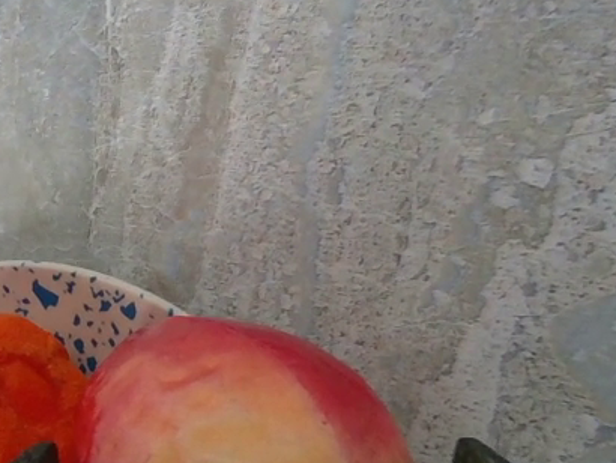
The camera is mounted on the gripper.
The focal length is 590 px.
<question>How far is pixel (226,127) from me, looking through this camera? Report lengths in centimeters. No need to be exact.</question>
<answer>Maybe 15 cm.</answer>
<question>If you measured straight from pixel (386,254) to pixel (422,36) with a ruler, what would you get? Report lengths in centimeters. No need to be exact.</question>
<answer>Just about 5 cm.</answer>
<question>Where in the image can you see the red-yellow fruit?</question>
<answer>(239,438)</answer>
